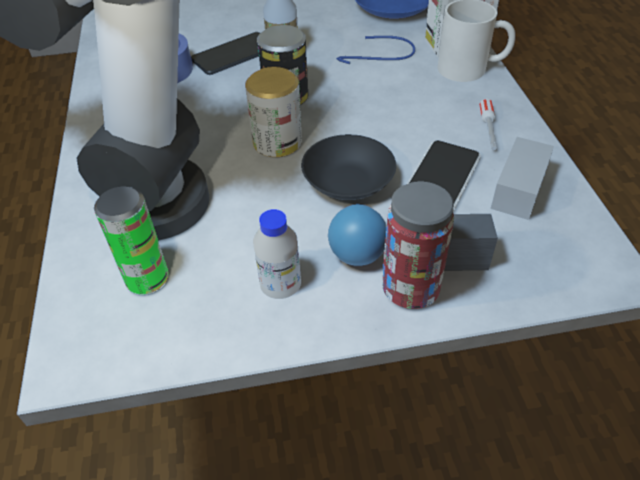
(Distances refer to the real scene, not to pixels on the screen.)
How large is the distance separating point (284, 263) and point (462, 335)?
21.5cm

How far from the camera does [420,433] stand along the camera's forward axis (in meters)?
1.561

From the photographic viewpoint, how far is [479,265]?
0.737m

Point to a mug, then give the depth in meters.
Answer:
(469,40), 0.962 meters

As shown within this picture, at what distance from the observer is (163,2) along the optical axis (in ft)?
1.894

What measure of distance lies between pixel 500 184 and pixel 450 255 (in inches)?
5.13

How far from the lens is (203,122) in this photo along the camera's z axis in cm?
96.0

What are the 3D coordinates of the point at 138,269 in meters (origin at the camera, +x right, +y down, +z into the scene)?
(-0.207, 0.034, 0.693)

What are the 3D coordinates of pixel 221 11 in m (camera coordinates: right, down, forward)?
(-0.195, -0.452, 1.204)

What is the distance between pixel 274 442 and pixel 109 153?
41.91 inches

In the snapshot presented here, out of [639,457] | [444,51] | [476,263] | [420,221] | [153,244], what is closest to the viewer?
[420,221]

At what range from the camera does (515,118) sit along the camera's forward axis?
3.105 ft

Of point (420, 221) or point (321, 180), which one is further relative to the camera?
point (321, 180)

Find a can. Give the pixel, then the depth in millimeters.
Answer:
(132, 239), 658 millimeters

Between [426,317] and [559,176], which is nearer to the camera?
[426,317]

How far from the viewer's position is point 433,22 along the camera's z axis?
1.057 metres

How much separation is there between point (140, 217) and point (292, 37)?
0.414 meters

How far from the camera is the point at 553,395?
1.623m

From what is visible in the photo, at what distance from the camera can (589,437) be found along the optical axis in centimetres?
154.3
